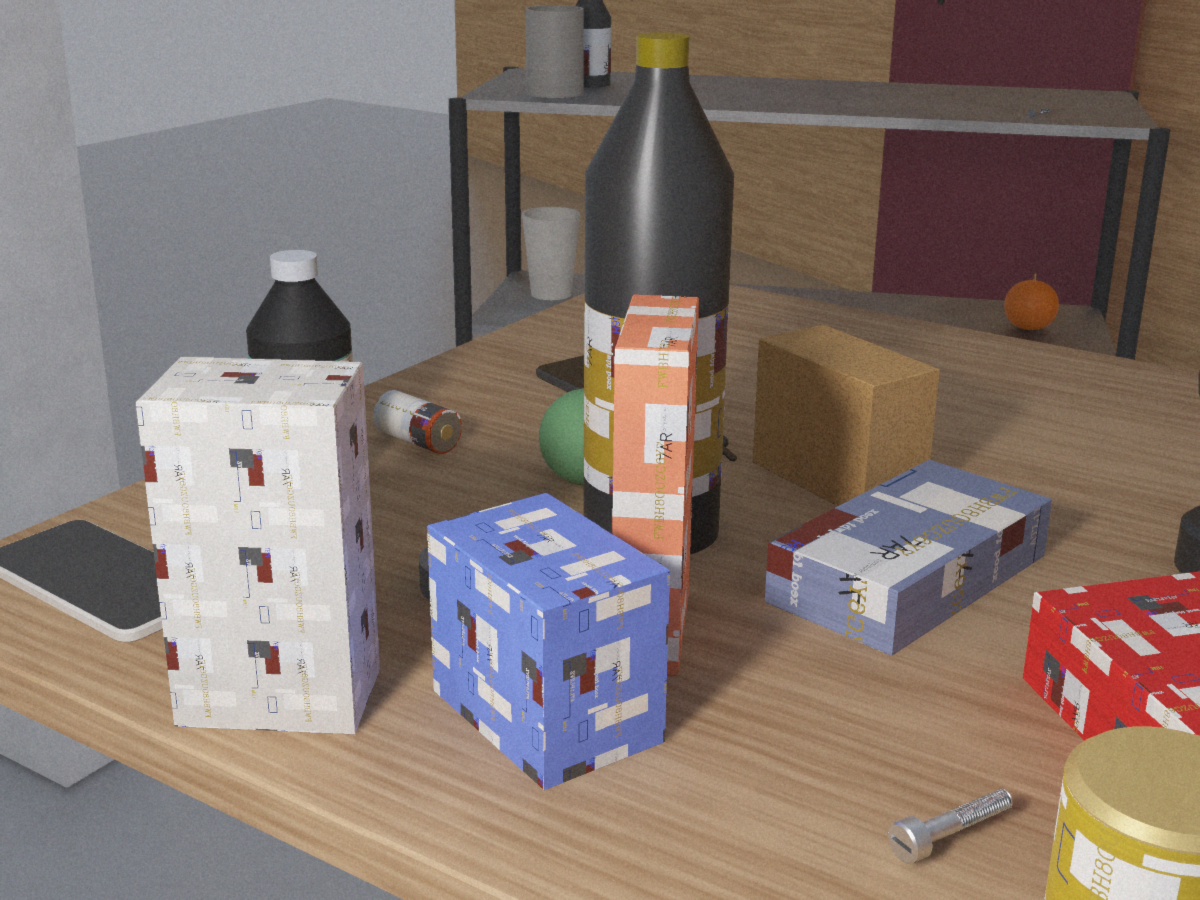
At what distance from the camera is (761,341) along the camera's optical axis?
1.032 meters

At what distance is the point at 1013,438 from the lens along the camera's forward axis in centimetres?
111.7

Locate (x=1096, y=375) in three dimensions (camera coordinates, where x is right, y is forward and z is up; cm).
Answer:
(41.6, 124.8, 6.2)

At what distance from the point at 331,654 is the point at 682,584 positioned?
0.624 feet

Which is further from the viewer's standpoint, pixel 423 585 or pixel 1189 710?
pixel 423 585

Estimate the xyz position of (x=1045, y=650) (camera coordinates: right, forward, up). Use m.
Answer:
(0.231, 0.774, -0.104)

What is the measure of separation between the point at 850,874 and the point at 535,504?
244 millimetres

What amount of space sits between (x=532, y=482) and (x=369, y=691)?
287mm

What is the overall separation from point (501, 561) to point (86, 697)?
24.2 cm

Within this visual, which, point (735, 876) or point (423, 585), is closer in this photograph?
point (735, 876)

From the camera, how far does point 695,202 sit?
2.772ft

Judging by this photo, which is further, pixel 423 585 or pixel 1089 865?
pixel 423 585

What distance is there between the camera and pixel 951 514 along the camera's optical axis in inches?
35.29

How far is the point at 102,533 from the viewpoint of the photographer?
3.070 ft

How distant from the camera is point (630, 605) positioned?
697 millimetres

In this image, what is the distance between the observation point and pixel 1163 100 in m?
3.140

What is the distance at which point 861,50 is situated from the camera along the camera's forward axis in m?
3.845
